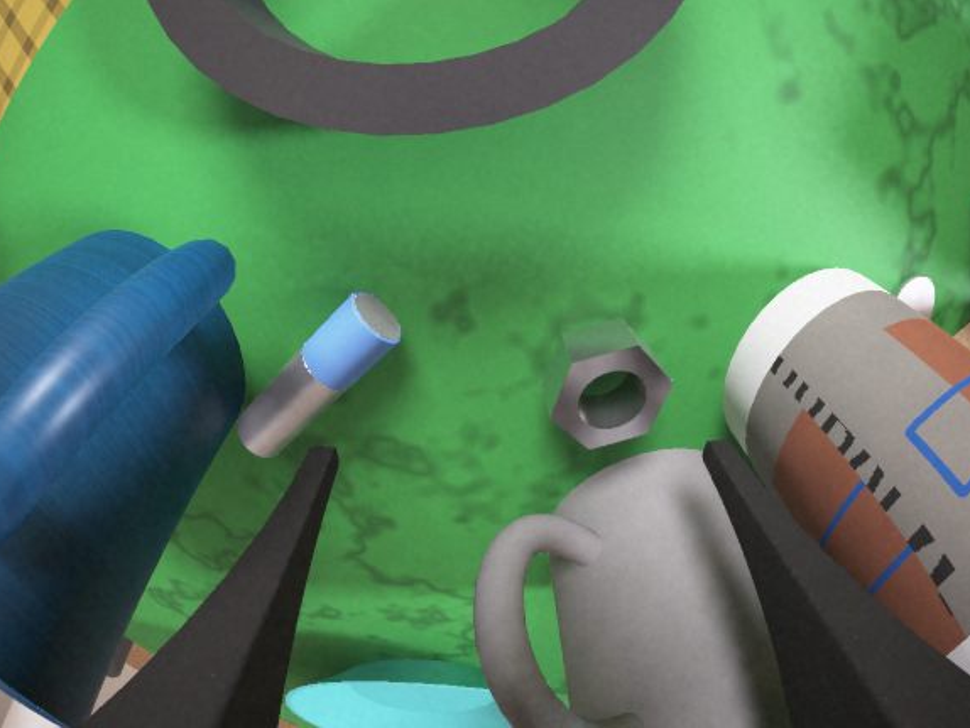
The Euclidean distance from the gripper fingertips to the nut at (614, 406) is 1.3 in.
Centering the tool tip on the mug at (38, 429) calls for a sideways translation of 2.0 in to the left.
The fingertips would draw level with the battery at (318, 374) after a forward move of 0.5 in.
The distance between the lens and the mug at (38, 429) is 1.2 in.
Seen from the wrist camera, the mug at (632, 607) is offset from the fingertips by 1.0 in to the right.
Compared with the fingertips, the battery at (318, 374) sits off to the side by 1.7 in to the left.
